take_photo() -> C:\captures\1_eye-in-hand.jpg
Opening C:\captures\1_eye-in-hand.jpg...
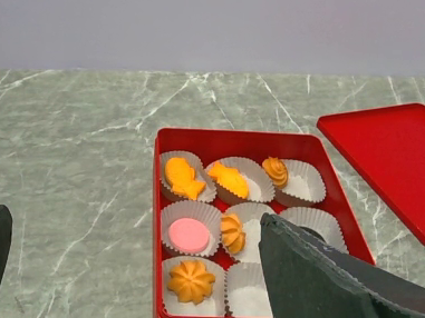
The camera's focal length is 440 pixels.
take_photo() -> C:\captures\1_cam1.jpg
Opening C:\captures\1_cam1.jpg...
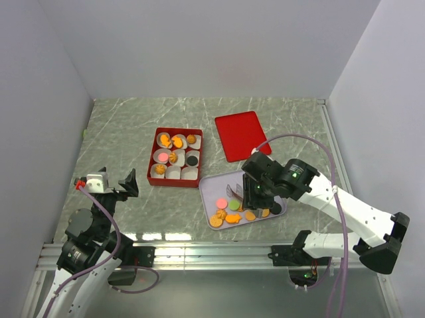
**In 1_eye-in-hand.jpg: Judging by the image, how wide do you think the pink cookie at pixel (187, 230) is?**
That'd be about 4.5 cm.

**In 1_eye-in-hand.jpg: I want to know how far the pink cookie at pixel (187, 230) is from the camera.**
47.7 cm, roughly.

